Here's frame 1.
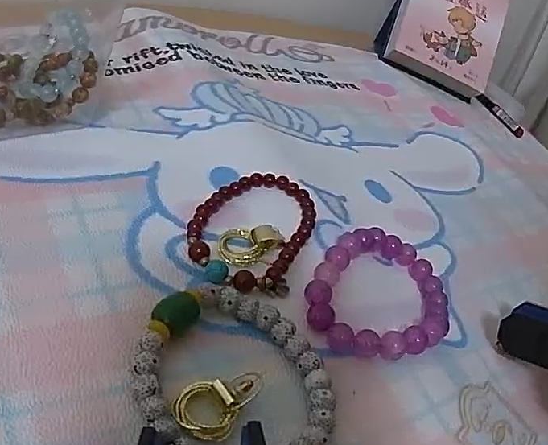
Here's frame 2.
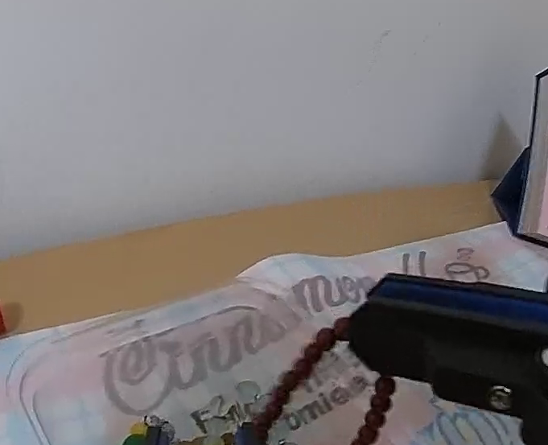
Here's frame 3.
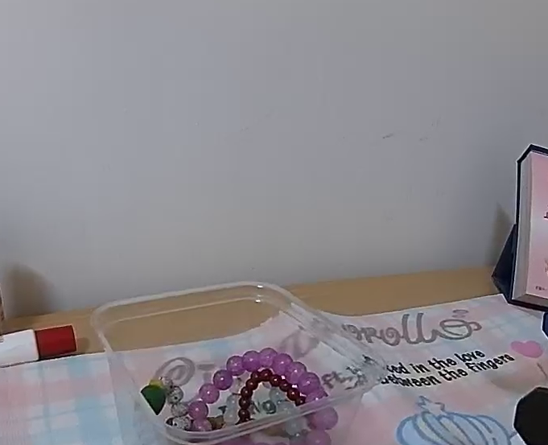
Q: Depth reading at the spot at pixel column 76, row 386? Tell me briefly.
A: 10.1 inches from the camera.
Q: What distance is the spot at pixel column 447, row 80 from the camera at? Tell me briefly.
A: The spot at pixel column 447, row 80 sits about 19.0 inches away.
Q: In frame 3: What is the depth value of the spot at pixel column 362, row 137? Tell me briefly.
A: 17.8 inches, roughly.
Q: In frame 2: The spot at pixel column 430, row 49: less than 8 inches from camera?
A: no
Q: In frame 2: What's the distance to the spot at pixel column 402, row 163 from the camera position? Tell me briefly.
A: It's about 17.5 inches away.
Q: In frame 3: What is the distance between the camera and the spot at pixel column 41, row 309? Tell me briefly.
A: Depth: 14.0 inches.
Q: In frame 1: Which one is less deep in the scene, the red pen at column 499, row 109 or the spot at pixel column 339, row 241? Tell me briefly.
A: The nearer one is the spot at pixel column 339, row 241.
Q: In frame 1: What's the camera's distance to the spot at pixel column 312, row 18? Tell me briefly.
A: 21.0 inches.
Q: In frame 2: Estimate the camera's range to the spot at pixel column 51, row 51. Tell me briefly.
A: 9.6 inches or so.
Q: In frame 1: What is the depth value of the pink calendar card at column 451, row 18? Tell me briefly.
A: Depth: 17.4 inches.
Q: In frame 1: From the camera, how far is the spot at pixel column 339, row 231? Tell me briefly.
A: It's 8.4 inches away.
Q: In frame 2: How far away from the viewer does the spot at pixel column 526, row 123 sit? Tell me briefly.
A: Somewhere near 20.4 inches.
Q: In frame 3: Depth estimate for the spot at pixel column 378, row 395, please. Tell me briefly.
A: Estimated at 10.6 inches.
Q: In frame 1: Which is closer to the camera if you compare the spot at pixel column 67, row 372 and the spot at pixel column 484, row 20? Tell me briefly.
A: the spot at pixel column 67, row 372
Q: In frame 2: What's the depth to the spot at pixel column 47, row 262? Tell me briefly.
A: I'd say 10.8 inches.
